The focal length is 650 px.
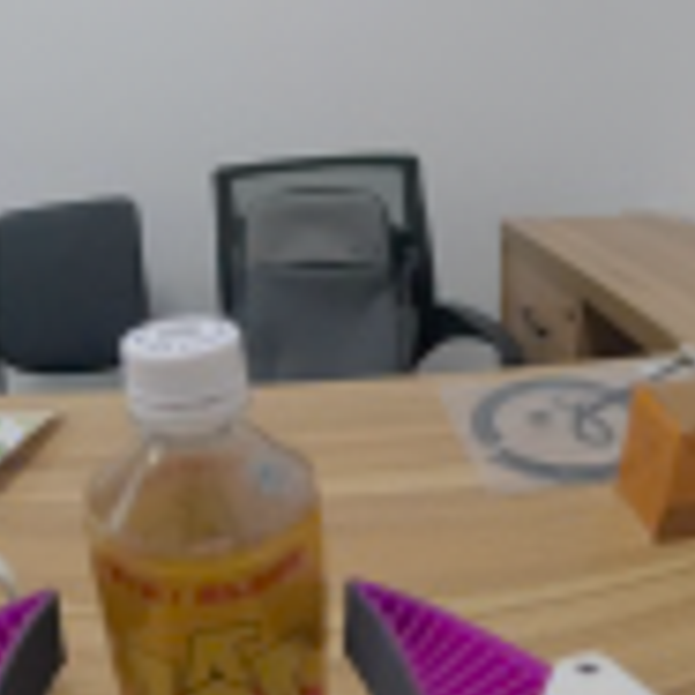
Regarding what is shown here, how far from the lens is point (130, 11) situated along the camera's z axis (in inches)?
56.61

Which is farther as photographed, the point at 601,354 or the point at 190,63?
the point at 190,63

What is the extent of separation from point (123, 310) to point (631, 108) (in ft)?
4.553

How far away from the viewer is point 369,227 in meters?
1.129

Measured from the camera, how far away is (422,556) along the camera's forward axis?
0.362m

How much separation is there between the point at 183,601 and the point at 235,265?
3.732 ft

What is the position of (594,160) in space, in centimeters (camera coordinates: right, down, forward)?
(71.8, -51.1, 170.0)

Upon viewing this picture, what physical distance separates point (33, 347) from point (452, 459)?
119.1 cm

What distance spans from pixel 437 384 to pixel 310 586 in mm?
455

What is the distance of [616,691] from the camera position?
8.6 cm

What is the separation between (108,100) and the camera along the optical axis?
151.1cm

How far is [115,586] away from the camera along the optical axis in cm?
13.6

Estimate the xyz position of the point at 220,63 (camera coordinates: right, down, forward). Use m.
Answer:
(-0.294, -0.717, 1.516)

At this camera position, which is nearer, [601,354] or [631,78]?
[601,354]

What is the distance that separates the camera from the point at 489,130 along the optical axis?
1647 mm

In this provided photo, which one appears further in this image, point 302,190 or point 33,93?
point 33,93

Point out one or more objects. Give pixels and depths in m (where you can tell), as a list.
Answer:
- clear plastic bottle (220, 616)
- pale wooden tabletop (489, 549): 0.366 m

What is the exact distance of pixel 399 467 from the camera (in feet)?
1.510
